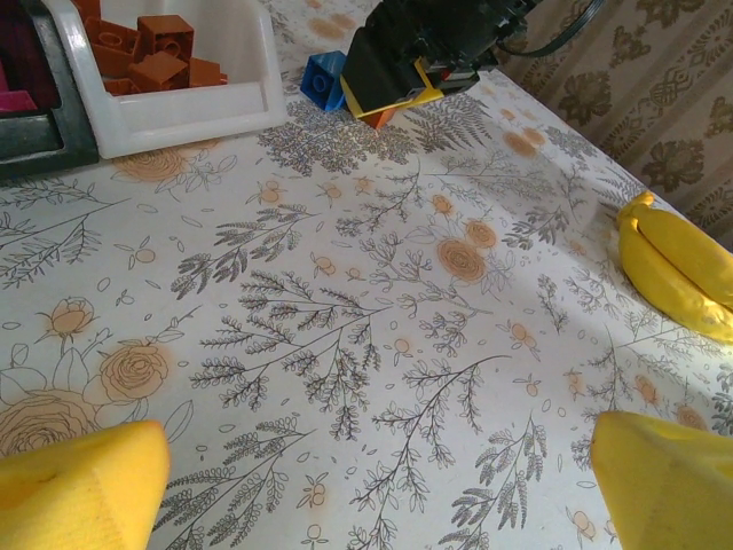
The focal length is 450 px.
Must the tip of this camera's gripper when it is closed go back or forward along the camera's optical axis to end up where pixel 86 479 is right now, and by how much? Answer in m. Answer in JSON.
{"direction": "back", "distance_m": 0.024}

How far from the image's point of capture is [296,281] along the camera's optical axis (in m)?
0.260

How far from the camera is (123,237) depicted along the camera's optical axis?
0.771ft

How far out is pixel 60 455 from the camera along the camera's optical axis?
76 millimetres

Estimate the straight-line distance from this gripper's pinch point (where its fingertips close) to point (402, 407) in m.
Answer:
0.149

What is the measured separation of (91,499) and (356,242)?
0.775 feet

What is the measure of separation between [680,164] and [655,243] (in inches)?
9.97

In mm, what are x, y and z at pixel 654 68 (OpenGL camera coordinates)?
(338, 246, -524)

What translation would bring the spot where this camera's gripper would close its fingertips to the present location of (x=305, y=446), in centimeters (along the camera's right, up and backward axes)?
(-3.2, -4.5, -11.3)

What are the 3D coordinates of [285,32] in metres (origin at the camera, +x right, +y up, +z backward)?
(-0.083, 0.237, -0.433)

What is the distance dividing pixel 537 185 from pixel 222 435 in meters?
0.371

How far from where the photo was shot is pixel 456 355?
10.71 inches

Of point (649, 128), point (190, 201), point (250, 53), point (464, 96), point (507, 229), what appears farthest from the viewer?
point (649, 128)

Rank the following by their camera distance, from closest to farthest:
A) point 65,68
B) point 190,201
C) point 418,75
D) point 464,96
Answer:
point 65,68, point 190,201, point 418,75, point 464,96

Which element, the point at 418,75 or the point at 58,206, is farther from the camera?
the point at 418,75

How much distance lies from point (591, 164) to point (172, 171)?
453 mm

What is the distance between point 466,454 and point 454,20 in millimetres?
270

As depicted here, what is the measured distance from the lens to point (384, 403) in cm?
23.5

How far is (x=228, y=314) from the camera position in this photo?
0.231 m

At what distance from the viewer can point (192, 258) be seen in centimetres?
24.3

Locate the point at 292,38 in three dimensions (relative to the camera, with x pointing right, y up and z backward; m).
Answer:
(-0.076, 0.230, -0.430)

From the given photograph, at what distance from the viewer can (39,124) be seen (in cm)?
20.6

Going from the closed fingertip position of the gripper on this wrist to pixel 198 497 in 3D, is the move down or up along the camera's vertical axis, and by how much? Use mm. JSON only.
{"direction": "down", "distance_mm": 55}

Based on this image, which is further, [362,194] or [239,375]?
[362,194]

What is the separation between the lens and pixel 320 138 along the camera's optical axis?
0.352 m

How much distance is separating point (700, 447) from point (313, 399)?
6.82 inches
